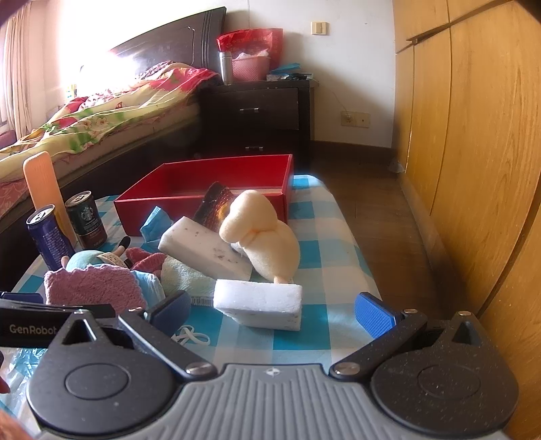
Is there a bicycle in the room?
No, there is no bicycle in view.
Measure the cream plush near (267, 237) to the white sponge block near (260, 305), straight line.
9.7 cm or so.
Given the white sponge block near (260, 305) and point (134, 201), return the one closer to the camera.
the white sponge block near (260, 305)
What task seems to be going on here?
The gripper seems to be picking up or sorting the objects on the table.
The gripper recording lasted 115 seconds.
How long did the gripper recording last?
115 seconds
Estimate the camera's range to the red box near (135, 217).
About 36.4 cm from the camera.
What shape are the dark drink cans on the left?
Cylindrical
